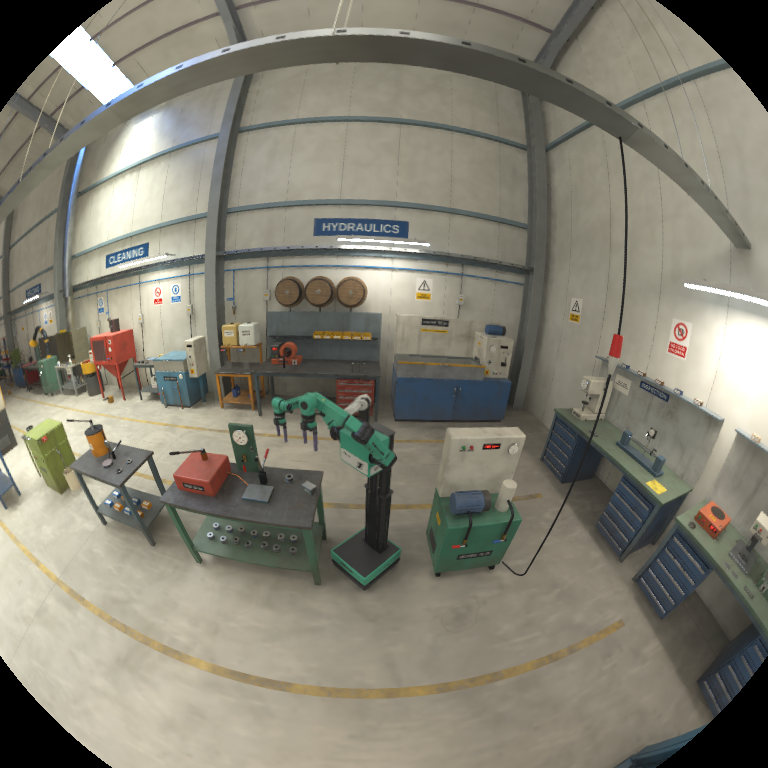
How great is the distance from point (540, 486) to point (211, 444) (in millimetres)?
4605

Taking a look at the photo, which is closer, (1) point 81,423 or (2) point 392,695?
(2) point 392,695

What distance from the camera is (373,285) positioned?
4874mm

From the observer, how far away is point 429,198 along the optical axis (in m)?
4.342

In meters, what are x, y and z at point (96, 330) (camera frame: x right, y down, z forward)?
(-7.587, -1.412, 4.621)

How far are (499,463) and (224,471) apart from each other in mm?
2081

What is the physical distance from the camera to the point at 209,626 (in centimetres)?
126.2

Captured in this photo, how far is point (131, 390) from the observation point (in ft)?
16.457

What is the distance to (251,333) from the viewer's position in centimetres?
460.0

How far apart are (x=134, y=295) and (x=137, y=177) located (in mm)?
2942

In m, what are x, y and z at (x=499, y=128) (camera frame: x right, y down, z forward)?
(2.350, -5.198, 3.753)

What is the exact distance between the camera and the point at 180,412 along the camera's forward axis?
435.8cm

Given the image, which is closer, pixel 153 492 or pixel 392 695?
pixel 392 695

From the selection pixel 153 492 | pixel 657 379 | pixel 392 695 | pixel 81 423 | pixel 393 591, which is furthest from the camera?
pixel 81 423

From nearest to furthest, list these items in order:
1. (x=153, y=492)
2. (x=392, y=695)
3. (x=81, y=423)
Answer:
(x=392, y=695) < (x=153, y=492) < (x=81, y=423)

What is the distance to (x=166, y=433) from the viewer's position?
3.641 m

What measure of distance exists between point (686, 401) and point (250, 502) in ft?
13.128

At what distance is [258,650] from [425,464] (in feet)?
9.514

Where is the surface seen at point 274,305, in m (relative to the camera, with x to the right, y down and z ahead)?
(-2.043, -1.465, 4.887)

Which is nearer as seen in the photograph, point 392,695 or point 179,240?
point 392,695

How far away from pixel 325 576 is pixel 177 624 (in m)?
1.347

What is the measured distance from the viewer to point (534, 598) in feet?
5.460

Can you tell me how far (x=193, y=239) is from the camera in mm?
4273
